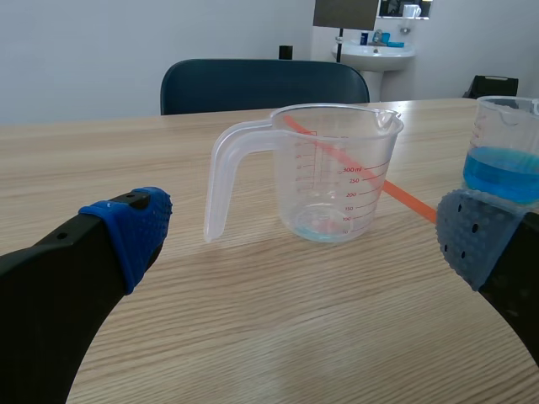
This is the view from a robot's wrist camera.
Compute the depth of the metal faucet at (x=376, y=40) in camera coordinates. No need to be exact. 2275mm.
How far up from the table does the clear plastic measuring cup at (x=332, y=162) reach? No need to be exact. 87mm.
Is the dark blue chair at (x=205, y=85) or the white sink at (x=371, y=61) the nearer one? The dark blue chair.
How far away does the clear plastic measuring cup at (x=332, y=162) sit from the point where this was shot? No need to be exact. 203mm.
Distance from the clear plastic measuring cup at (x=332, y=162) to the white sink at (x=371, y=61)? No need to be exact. 2191mm.
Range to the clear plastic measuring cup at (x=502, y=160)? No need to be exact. 303mm.
